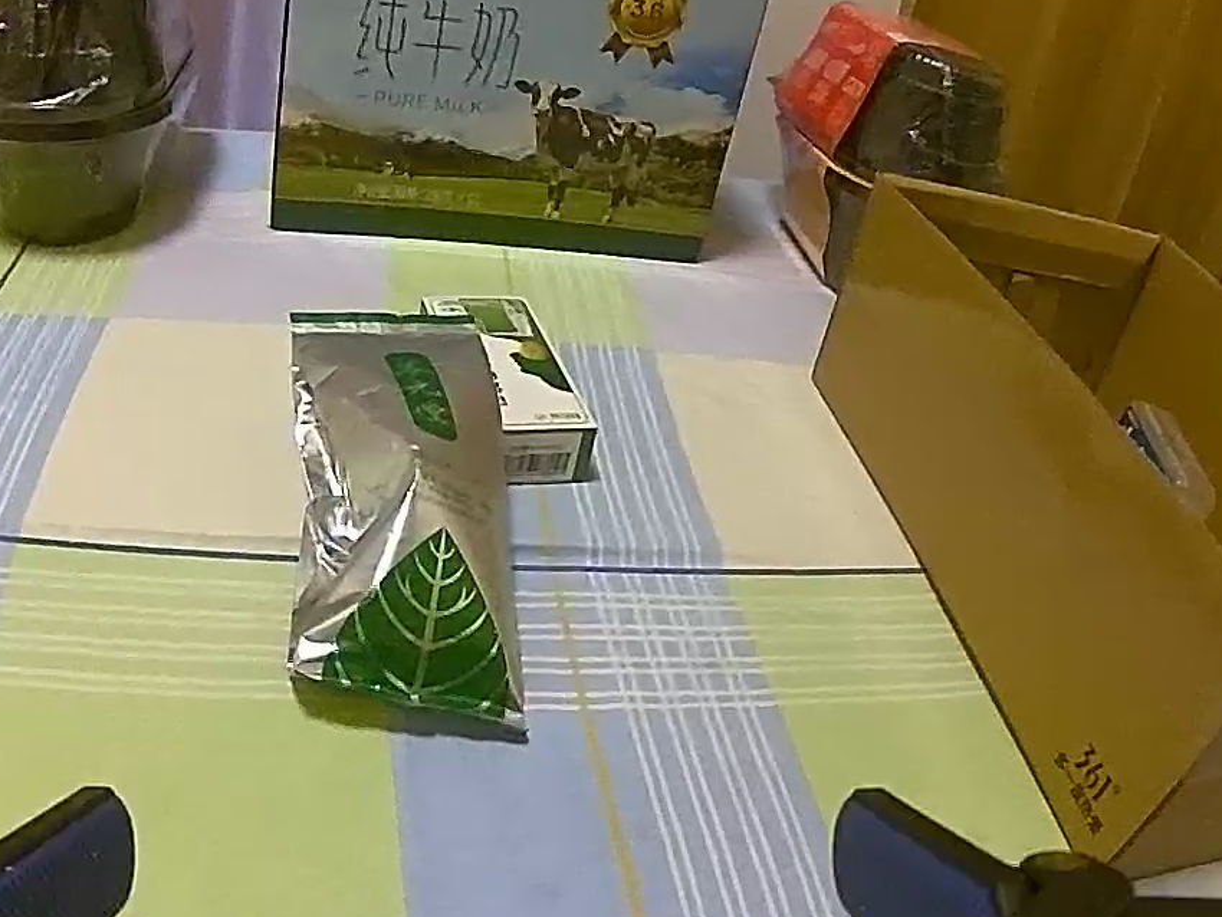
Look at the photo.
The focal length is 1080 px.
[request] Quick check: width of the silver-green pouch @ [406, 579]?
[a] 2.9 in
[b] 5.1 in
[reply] [a]
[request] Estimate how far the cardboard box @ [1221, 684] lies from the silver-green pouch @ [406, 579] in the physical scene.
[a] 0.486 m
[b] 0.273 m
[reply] [b]
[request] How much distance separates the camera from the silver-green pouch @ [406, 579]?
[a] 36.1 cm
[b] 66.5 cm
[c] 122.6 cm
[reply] [a]
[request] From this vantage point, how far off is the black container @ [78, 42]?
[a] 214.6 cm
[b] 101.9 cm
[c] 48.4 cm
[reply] [c]
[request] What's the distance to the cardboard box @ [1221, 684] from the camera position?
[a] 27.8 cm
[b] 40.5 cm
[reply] [a]
